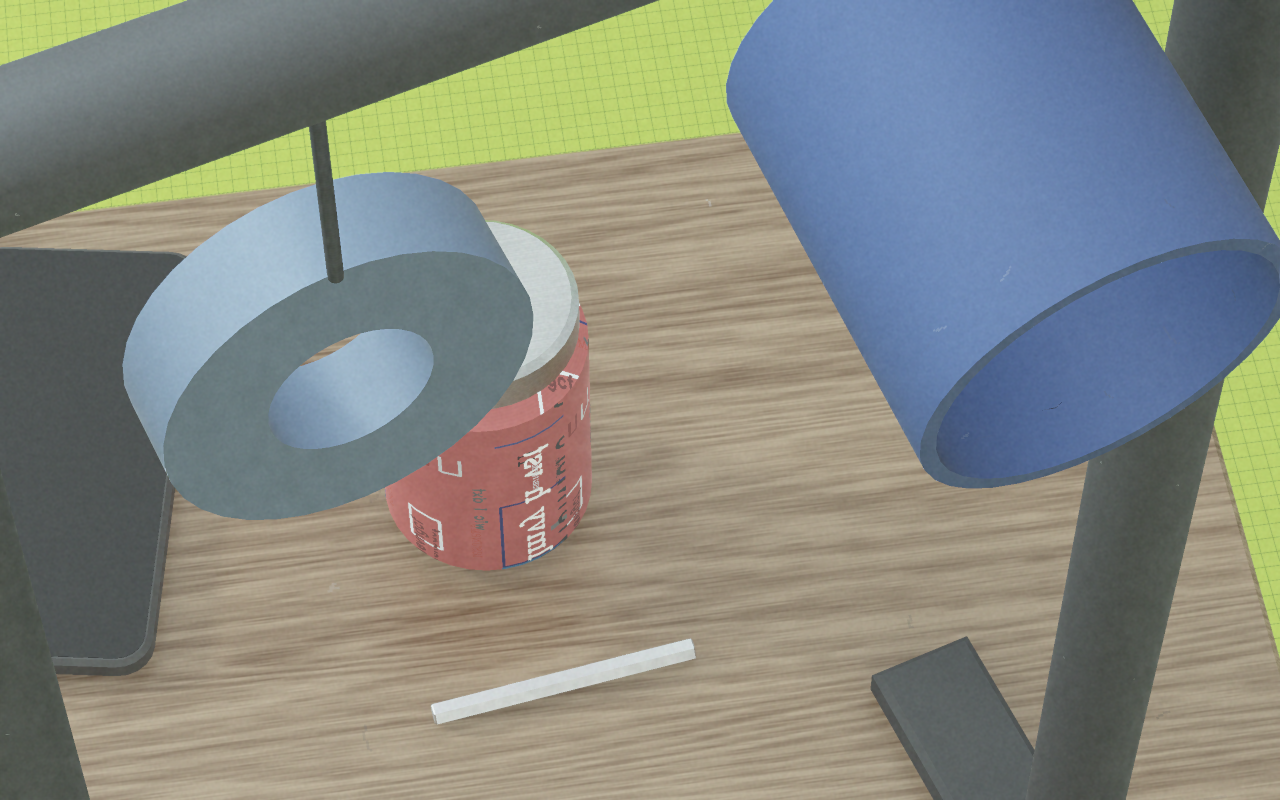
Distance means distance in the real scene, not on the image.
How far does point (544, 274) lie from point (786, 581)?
125 millimetres

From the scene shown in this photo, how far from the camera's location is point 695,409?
1088 mm

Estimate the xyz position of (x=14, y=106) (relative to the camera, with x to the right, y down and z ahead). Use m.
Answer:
(-0.093, -0.044, 0.548)

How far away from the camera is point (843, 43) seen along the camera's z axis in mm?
608

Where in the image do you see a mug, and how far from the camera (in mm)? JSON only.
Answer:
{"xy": [1009, 219], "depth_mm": 587}

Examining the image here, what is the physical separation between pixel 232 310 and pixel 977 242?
12.8 cm

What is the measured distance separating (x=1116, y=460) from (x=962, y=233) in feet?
0.703

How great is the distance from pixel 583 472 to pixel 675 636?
0.176 feet

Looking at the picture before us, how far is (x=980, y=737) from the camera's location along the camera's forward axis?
1.013m

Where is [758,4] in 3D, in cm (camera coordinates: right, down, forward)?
(6.8, -22.8, 211.6)

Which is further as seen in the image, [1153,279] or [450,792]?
[450,792]

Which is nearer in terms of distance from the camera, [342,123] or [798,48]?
[798,48]

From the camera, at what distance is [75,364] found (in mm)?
1087

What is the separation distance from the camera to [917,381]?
1.963ft

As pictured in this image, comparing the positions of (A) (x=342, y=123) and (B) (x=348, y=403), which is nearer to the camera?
(B) (x=348, y=403)

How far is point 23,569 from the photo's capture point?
0.641 m

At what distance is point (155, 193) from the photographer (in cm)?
204.1

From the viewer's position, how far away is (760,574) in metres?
1.056
